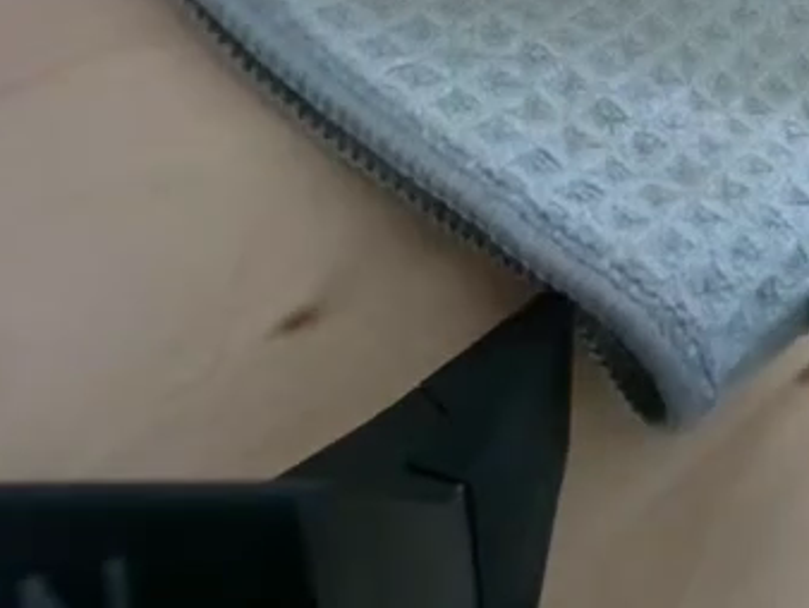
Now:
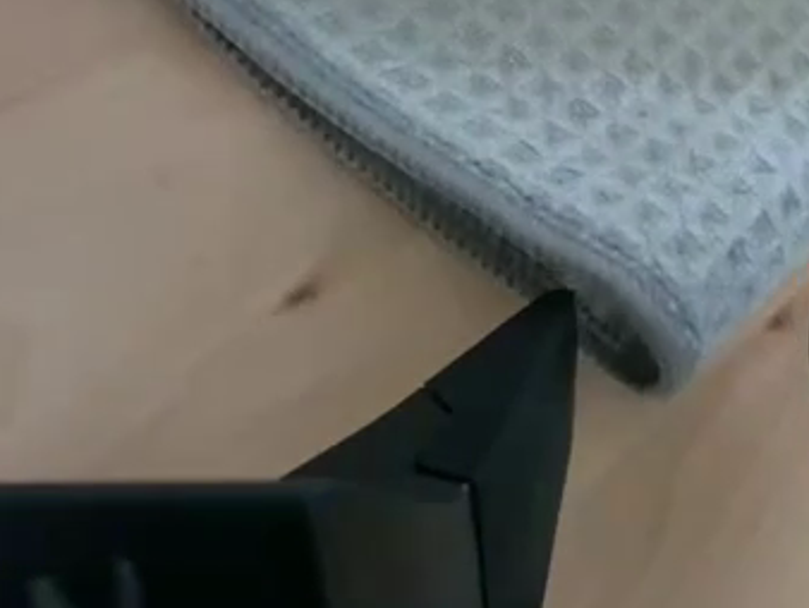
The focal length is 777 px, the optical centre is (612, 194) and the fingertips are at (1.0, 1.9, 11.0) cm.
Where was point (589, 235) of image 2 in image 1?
[608, 264]
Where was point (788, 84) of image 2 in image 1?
out of view
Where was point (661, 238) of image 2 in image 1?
[686, 273]
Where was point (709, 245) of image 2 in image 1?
[738, 283]
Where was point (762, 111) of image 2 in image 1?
[797, 136]
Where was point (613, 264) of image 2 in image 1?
[632, 300]
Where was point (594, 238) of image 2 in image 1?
[613, 267]
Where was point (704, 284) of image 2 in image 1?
[728, 327]
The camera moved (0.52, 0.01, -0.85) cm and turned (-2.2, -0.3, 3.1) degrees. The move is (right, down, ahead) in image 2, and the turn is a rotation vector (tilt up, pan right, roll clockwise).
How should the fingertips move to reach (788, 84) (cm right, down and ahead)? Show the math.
Same point in image 1: out of view, so can't triangulate
Estimated depth ≈ 13.2 cm
Right of the camera = (x - centre x) × depth / focal length = (788 - 612) × 13.2 / 777 = 3.0 cm
Down from the camera = (y - centre y) × depth / focal length = (84 - 194) × 13.2 / 777 = -1.9 cm
Offset = (right, down, depth) - fingertips = (3.0, -1.9, 13.2) - (1.0, 1.9, 11.0) = (2.0, -3.8, 2.2) cm
If I closed now, would that point be between the fingertips? no
